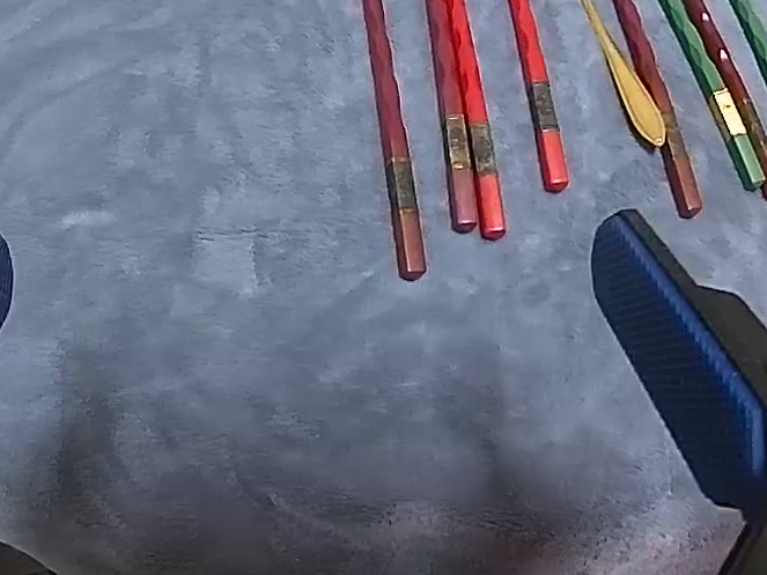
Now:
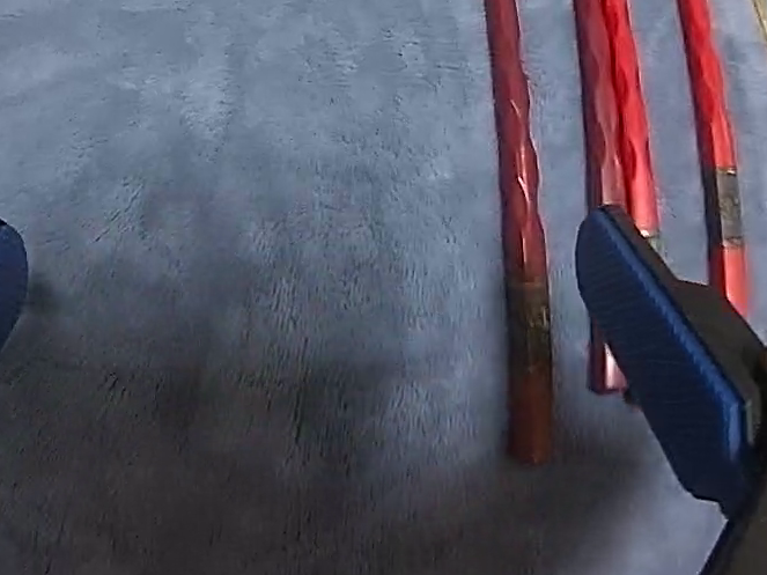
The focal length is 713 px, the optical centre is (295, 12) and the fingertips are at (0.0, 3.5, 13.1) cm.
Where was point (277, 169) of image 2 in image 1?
[231, 109]
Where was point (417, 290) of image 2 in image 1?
[324, 172]
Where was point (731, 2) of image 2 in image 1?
out of view
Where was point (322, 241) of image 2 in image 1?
[262, 147]
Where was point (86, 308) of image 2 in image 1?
[115, 204]
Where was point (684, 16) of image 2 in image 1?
out of view
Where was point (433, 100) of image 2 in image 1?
[328, 61]
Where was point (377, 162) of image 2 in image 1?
[294, 99]
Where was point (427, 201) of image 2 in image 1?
[327, 119]
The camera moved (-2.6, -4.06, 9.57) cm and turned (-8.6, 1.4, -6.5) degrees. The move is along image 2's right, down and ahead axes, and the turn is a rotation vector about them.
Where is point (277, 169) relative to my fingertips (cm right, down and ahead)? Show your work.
Same point in image 1: (231, 109)
Lens distortion: small
Corrected for the turn = (231, 109) rotated by (8.6, -1.4, 6.5) degrees = (210, -7)
Parallax in y = -7 - 169 = -176 px
Pixels from centre = -7 - 12 = -19 px
Depth = (focal length * move down - pixels from centre * move ahead) / parallax = (713 * (-4.06) - (-19) * 9.57) / (-176) = (-2894.78 - (-181.83)) / (-176) = -2712.95 / (-176) = 15.4 cm
Right of the camera = (x - centre x) * depth / focal length = (277 - 295) * 15.4 / 713 = -0.4 cm
Down from the camera = (y - centre y) * depth / focal length = (169 - 12) * 15.4 / 713 = 3.4 cm
Offset = (right, down, depth) - fingertips = (-0.4, 3.4, 15.4) - (0.0, 3.5, 13.1) = (-0.4, -0.1, 2.3) cm
Between the fingers? no
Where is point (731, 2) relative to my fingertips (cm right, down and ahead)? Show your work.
Same point in image 1: out of view, so can't triangulate
Depth: about 17.5 cm
Right of the camera: about 12.4 cm
Down from the camera: about -0.3 cm
Offset = (right, down, depth) - fingertips = (12.4, -0.3, 17.5) - (0.0, 3.5, 13.1) = (12.4, -3.8, 4.4) cm
Between the fingers? no
